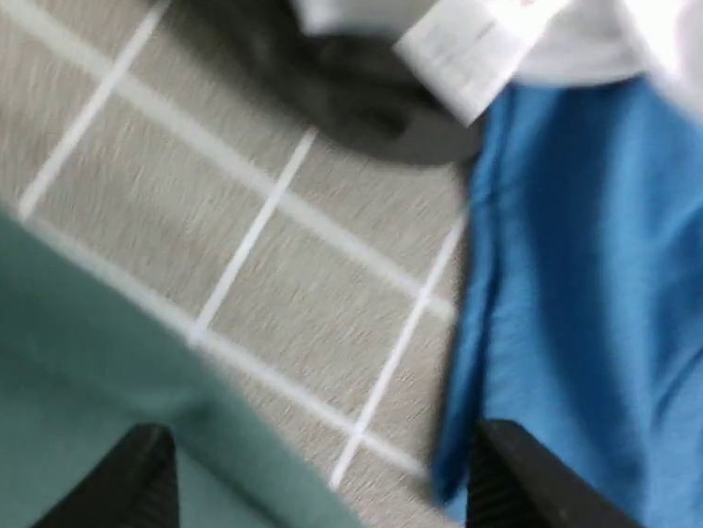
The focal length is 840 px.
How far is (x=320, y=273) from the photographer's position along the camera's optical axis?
0.240 m

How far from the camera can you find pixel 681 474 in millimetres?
265

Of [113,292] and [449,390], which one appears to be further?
[449,390]

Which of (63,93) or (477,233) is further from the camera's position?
(477,233)

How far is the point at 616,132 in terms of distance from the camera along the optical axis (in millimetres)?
248

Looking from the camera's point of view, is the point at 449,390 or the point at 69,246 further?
the point at 449,390

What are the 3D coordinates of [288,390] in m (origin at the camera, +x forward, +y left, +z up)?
(0.229, 0.017, -0.034)

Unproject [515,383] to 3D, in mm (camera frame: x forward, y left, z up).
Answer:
(251, -48, -35)

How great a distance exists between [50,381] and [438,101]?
129 mm

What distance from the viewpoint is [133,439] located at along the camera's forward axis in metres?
0.107

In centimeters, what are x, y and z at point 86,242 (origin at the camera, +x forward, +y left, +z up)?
(21.3, 6.8, 0.6)

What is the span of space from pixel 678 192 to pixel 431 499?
11.6 cm

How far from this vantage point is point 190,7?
0.237 meters

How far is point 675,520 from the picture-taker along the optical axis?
262mm

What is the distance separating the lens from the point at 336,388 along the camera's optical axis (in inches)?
9.24

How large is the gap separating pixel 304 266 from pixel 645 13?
0.352ft

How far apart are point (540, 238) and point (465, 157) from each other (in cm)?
3.4

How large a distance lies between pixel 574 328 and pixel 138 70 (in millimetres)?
148

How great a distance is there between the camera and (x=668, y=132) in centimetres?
24.9

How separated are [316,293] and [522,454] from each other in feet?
0.452

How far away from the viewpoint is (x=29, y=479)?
197 millimetres
